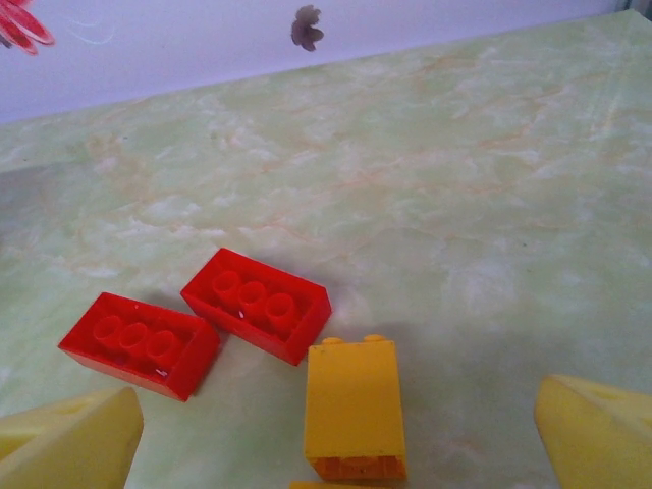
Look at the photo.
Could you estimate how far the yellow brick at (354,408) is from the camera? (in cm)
13.0cm.

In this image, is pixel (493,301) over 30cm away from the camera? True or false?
False.

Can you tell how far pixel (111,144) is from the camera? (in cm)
34.9cm.

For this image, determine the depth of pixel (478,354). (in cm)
16.7cm.

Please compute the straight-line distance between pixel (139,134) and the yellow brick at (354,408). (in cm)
32.2cm.

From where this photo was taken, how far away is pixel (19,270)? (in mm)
255mm.

